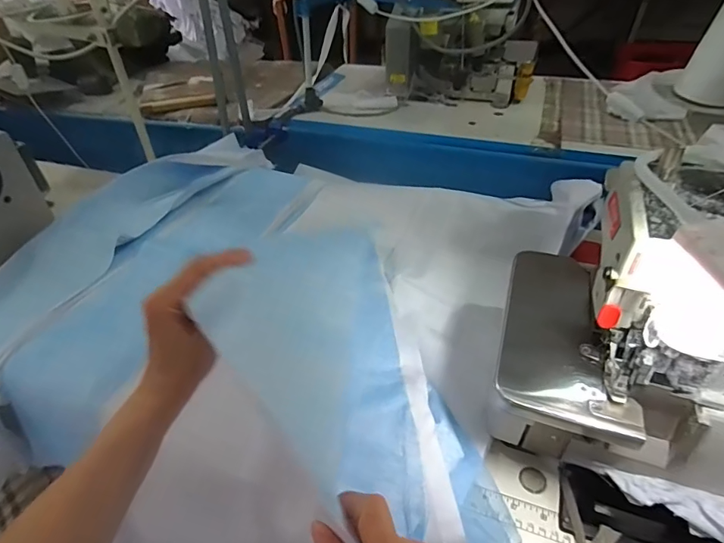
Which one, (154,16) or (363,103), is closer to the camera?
(363,103)

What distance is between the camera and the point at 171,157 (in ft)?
2.867

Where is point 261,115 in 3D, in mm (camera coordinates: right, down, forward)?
(-265, -410, 1145)

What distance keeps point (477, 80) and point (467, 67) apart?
0.042 m

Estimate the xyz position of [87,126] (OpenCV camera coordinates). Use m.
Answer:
(-0.823, -0.433, 1.279)

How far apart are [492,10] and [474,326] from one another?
86.0 centimetres

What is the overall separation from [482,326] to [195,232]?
0.482 m

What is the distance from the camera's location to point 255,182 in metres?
0.853

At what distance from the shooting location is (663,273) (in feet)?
1.035

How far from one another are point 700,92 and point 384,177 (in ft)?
2.107

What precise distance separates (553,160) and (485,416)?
63.7 centimetres

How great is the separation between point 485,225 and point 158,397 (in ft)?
1.706

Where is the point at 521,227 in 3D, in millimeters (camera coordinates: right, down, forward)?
(238, -66, 673)

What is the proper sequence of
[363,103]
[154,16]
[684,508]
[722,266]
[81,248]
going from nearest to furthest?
[722,266]
[684,508]
[81,248]
[363,103]
[154,16]

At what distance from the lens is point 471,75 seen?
1.128 metres

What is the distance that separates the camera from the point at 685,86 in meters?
0.534

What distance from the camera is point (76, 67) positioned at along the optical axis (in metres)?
1.347

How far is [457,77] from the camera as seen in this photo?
3.730 feet

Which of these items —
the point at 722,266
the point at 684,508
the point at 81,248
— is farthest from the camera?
the point at 81,248

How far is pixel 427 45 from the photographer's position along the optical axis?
1.094 meters

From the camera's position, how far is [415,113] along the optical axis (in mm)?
1093

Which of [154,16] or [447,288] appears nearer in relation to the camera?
[447,288]

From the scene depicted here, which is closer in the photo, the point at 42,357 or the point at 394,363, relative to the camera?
the point at 394,363
